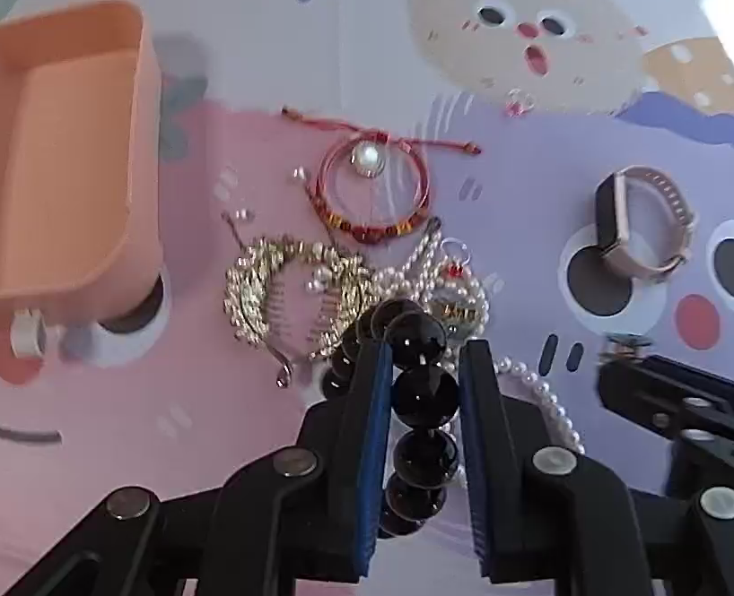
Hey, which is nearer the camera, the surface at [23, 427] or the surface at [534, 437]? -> Looks like the surface at [534, 437].
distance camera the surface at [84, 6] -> About 26.2 cm.
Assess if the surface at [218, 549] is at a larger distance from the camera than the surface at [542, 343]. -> no
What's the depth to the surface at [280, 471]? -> Approximately 8.0 cm.
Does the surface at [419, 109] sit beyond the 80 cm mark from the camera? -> no
